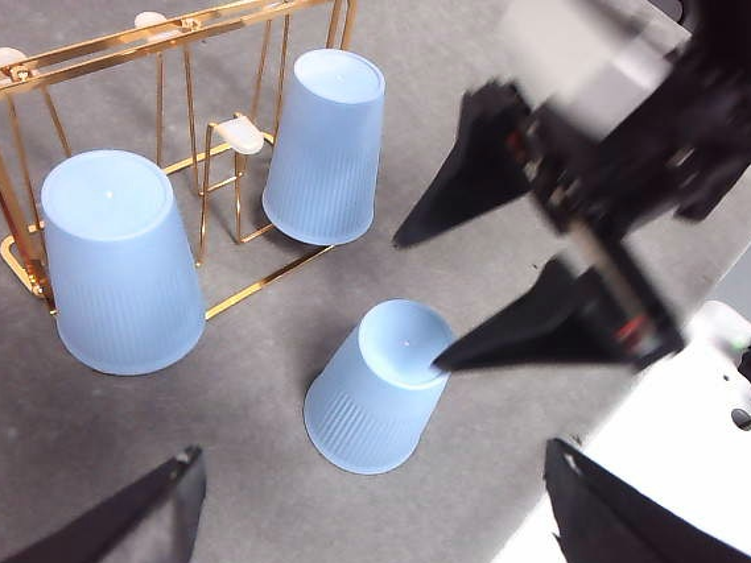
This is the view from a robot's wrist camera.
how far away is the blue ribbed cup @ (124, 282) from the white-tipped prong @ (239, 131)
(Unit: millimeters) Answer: ~103 mm.
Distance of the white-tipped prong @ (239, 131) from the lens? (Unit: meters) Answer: ~0.325 m.
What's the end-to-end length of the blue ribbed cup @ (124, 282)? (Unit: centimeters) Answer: ~12.5 cm.
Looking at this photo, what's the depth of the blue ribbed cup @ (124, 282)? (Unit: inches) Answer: ~11.3 in.
